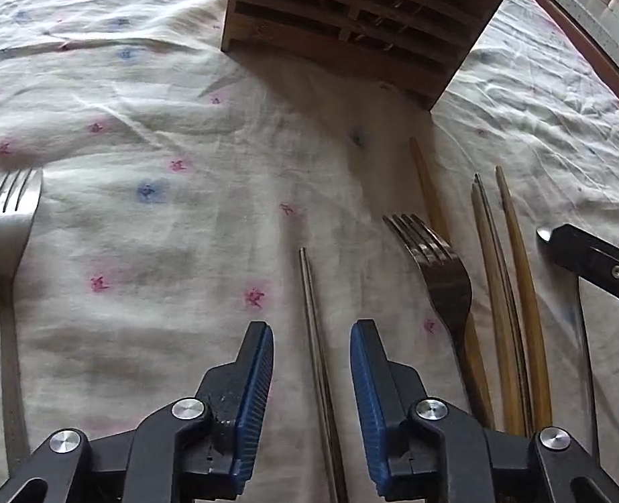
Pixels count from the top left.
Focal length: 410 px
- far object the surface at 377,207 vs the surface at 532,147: the surface at 532,147
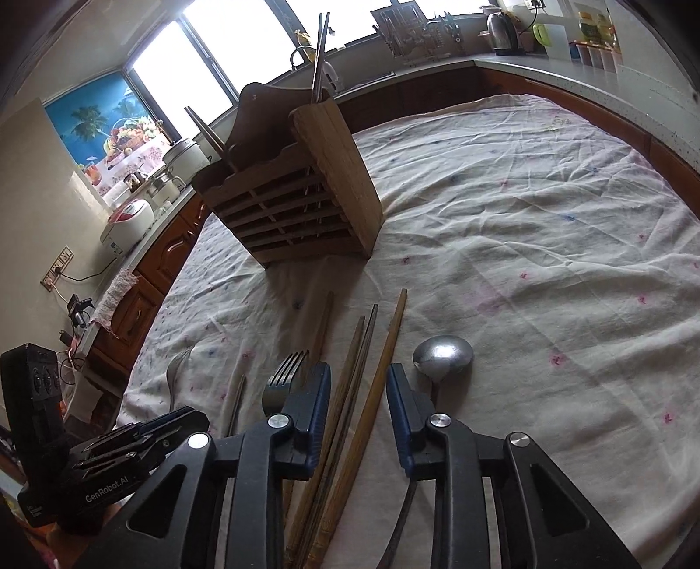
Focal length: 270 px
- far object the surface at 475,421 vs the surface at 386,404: the surface at 386,404
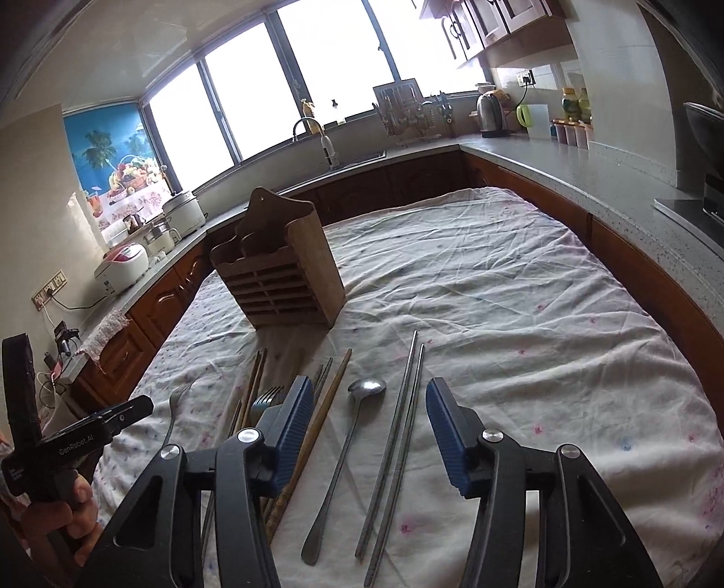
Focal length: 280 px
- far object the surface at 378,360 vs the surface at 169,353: the surface at 169,353
